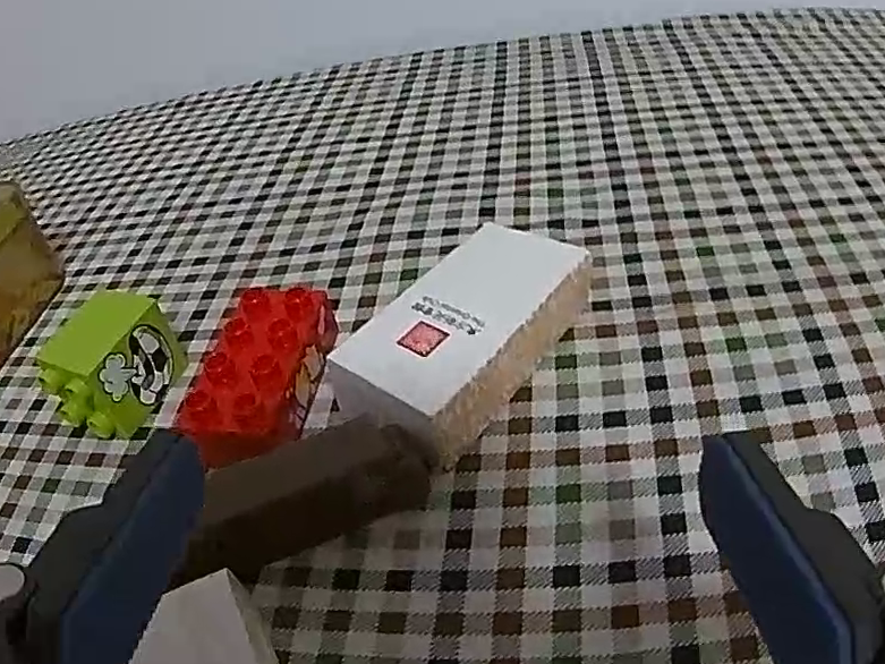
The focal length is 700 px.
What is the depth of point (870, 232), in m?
0.245
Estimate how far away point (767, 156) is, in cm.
30.0
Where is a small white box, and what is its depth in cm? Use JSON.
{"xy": [437, 364], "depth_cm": 20.1}
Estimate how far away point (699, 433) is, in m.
0.189
